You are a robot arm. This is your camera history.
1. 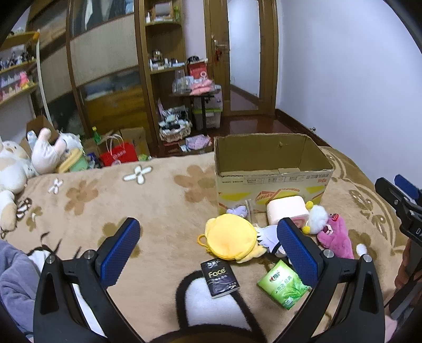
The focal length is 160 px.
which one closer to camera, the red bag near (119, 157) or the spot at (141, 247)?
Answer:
The spot at (141, 247)
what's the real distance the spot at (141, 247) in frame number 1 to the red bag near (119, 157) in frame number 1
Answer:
805mm
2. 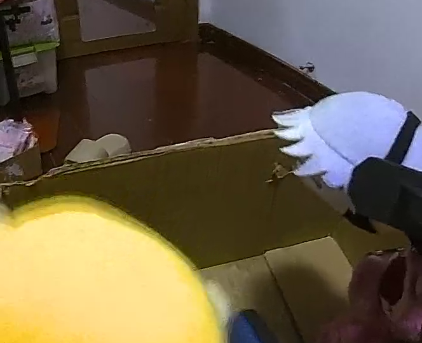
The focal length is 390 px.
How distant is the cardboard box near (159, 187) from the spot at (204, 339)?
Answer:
129mm
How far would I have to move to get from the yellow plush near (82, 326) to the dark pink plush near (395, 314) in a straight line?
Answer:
144mm
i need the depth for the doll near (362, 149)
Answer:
130mm
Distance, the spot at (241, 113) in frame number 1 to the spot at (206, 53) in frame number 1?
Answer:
914mm
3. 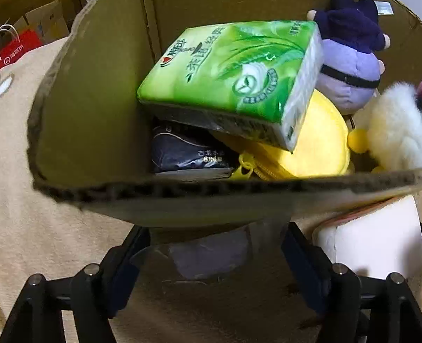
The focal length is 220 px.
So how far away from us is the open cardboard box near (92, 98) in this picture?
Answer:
51mm
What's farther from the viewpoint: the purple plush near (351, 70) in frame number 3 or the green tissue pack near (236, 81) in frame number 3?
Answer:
The purple plush
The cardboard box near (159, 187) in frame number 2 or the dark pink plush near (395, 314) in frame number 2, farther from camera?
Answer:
The cardboard box
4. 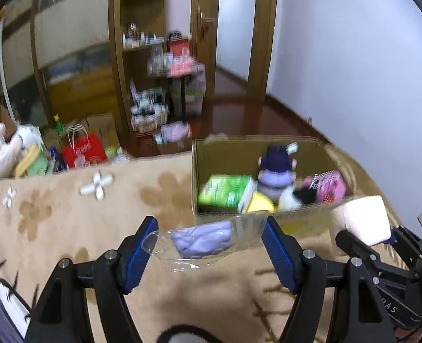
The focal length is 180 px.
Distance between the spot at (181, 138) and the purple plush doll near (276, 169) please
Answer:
889mm
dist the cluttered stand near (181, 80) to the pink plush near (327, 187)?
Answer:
1156mm
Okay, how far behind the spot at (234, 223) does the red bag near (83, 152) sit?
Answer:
640mm
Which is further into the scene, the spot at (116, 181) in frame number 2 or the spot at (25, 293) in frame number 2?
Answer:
The spot at (116, 181) in frame number 2
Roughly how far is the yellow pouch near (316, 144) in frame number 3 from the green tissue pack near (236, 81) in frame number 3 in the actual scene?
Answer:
62mm
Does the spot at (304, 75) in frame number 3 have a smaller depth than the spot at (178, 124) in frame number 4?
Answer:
Yes
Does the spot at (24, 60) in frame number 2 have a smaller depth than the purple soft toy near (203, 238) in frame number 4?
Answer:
No
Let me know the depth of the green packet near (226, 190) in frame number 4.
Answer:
245mm
